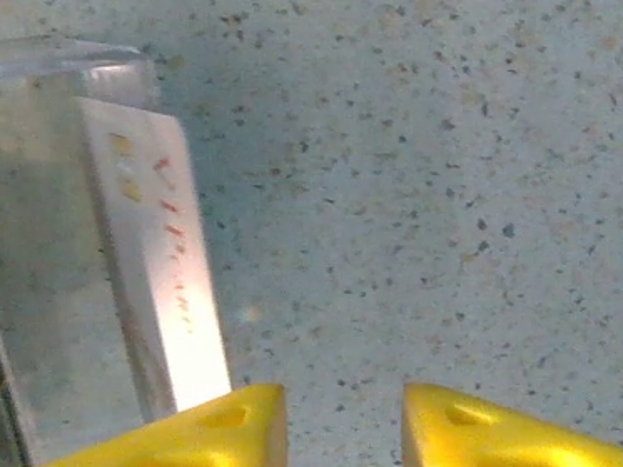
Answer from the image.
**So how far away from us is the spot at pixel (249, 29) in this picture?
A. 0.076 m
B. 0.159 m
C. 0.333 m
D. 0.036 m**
B. 0.159 m

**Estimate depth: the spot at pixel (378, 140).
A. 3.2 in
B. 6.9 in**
B. 6.9 in

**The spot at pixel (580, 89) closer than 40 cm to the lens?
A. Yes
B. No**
A. Yes

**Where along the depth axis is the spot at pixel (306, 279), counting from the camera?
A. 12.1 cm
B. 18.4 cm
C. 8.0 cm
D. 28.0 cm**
B. 18.4 cm

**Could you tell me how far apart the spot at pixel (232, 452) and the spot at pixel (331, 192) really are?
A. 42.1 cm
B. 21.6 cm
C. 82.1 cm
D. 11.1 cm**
D. 11.1 cm

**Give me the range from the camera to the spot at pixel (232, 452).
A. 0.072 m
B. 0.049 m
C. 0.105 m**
A. 0.072 m

